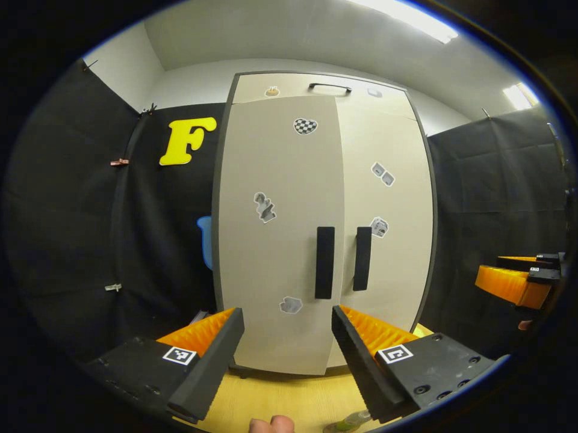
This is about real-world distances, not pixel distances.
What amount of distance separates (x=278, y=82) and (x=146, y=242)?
96.3 cm

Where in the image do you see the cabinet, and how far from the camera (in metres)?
[323, 240], 0.308 metres

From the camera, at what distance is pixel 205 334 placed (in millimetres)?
93

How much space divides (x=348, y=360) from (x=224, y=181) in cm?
39.6

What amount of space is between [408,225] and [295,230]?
252mm

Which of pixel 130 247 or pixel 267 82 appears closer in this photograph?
pixel 267 82

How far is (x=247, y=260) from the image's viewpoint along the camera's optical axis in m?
0.358

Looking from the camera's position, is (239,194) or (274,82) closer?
(239,194)

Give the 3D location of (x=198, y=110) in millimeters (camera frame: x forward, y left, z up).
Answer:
(882, 531, 716)

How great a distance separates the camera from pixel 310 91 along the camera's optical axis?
0.437m

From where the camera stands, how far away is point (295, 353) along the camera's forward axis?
32.3 cm

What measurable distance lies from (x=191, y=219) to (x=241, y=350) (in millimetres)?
700

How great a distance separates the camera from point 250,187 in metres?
0.367

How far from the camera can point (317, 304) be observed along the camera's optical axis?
317mm

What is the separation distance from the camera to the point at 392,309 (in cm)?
35.4

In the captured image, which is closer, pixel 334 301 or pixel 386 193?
pixel 334 301

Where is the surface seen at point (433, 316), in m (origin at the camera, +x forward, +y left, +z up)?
(0.705, -0.811, -0.626)

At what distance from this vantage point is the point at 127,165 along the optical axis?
726 millimetres
